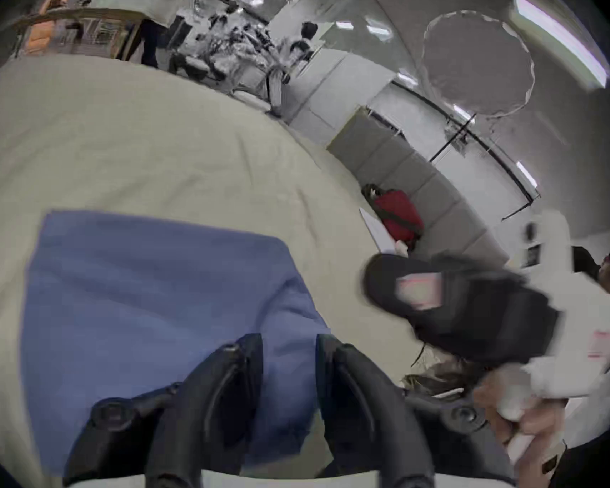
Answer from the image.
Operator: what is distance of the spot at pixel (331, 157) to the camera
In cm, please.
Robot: Around 107.9 centimeters.
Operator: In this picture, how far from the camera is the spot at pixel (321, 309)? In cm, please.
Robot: Around 24.0 centimeters.
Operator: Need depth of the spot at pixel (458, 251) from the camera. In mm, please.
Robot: Around 667 millimeters.
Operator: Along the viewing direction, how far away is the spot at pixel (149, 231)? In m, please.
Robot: Around 0.143 meters.
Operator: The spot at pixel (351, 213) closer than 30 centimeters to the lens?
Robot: No.
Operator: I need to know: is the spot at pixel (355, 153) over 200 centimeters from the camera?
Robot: No.
